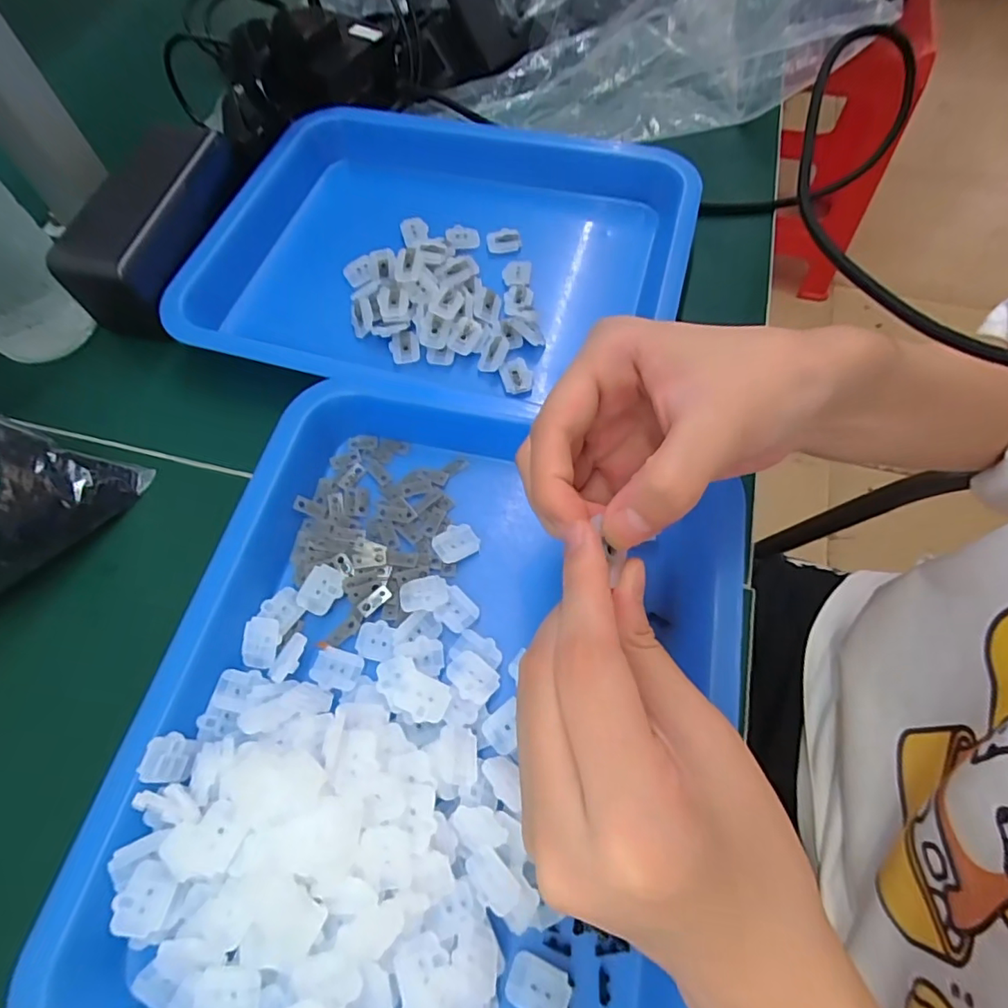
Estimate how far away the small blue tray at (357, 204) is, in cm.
35.4
